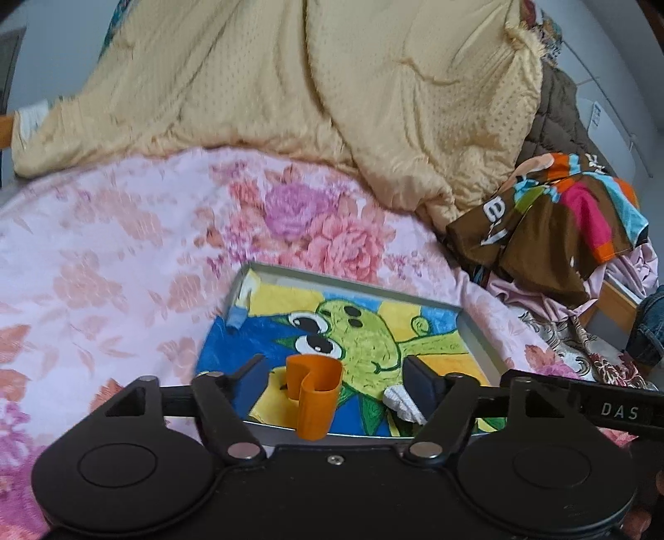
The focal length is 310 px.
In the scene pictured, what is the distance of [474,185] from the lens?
1.982ft

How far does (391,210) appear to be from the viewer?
59.9 centimetres

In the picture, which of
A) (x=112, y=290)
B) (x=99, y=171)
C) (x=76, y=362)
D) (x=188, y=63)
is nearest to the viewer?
(x=76, y=362)

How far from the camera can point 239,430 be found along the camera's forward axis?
0.067m

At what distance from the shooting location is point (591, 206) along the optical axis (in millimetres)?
442

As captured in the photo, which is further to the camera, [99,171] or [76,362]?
[99,171]

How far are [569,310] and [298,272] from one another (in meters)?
0.479

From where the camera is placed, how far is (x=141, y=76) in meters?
0.504

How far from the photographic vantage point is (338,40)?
632 mm

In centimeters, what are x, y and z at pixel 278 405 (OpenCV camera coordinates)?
(-5.1, 10.5, 25.8)

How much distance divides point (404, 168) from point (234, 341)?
1.473 ft

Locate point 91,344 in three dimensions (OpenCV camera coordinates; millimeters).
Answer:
(-181, 43, 174)

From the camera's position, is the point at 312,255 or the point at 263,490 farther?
the point at 312,255

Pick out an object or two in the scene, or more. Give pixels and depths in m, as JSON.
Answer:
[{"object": "floral sheet", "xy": [125, 233], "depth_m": 0.292}, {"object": "cartoon towel", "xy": [365, 332], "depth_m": 0.394}]

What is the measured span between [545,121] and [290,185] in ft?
2.146

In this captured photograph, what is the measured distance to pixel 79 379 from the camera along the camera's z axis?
14.8 centimetres

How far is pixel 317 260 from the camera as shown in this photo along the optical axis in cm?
48.3

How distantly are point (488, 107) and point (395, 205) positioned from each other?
37.5 centimetres
